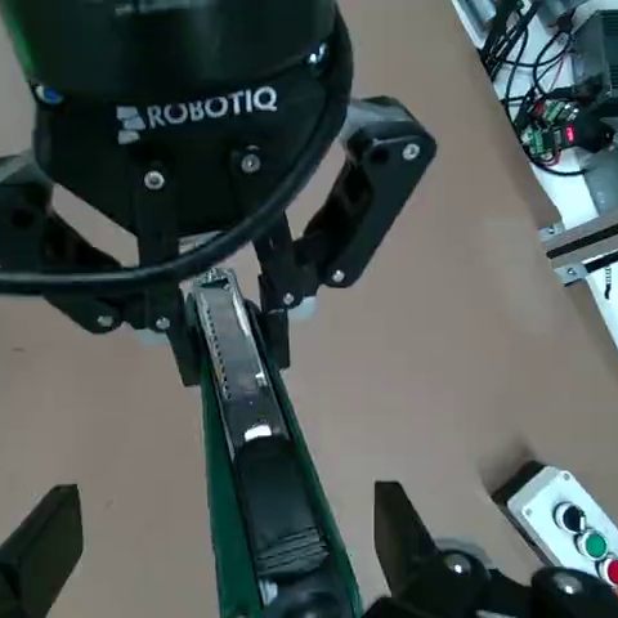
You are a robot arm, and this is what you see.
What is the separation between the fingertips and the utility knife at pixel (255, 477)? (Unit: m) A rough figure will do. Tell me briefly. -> The utility knife at pixel (255, 477) lies roughly 0.04 metres from the fingertips.
